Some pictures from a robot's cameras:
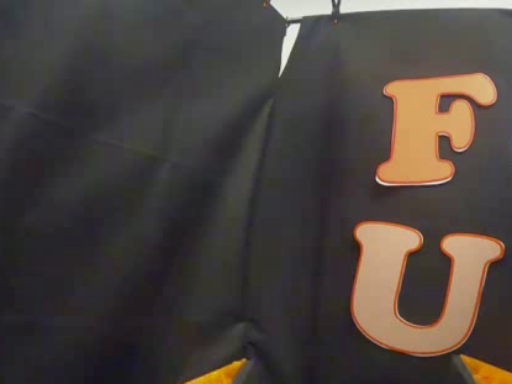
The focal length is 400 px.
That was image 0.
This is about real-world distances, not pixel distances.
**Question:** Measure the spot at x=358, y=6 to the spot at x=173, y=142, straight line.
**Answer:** Looks like 78.6 cm.

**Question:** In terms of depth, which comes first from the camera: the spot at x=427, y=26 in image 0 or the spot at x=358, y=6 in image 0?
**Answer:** The spot at x=427, y=26 in image 0 is closer to the camera.

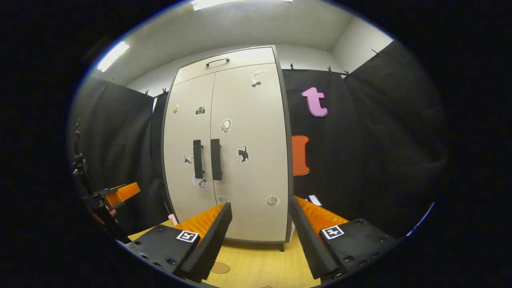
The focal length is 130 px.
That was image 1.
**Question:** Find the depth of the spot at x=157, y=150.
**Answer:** I'd say 90.0 cm.

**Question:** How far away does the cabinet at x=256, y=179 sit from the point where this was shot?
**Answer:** The cabinet at x=256, y=179 sits about 41.4 cm away.

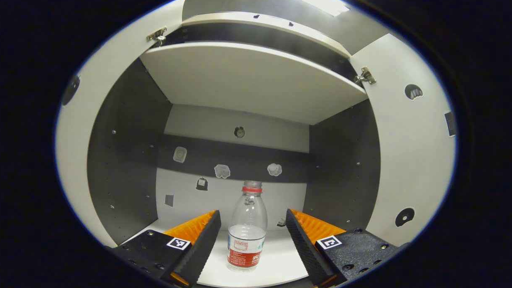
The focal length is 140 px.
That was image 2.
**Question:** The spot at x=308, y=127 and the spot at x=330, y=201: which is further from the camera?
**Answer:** The more distant is the spot at x=308, y=127.

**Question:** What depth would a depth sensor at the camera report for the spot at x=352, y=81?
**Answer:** Looks like 24.1 cm.

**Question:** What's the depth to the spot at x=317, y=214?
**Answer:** It's about 31.8 cm away.

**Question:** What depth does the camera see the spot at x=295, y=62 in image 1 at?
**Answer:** It's roughly 97.3 cm from the lens.

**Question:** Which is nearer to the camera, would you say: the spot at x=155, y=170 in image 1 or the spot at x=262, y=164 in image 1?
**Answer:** The spot at x=262, y=164 in image 1.

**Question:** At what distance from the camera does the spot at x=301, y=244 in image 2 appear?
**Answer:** Looks like 7.6 cm.

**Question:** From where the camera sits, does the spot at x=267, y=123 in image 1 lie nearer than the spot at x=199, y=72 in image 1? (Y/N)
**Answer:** Y

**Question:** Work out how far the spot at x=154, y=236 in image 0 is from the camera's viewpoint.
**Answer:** I'd say 75.0 cm.

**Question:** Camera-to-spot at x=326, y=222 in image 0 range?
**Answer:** Roughly 90.4 cm from the viewpoint.

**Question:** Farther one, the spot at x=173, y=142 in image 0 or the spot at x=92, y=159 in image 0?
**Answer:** That would be the spot at x=173, y=142 in image 0.

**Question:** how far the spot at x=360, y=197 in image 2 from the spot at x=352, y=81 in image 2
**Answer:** Looks like 31.5 cm.

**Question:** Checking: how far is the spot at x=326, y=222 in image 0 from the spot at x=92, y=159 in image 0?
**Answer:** They're about 53.9 cm apart.

